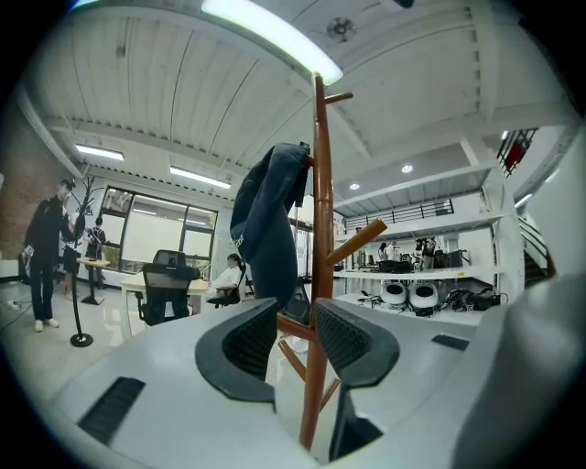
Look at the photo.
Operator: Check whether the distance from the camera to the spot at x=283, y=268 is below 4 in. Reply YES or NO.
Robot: NO.
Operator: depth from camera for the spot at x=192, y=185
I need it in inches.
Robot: 120.2 in.
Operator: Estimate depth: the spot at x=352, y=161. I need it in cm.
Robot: 212.3 cm.
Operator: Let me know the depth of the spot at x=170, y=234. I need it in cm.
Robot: 303.6 cm.
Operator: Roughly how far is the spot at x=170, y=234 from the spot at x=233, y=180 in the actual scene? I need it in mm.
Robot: 2340 mm.
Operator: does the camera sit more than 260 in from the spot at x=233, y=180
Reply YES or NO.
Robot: NO.
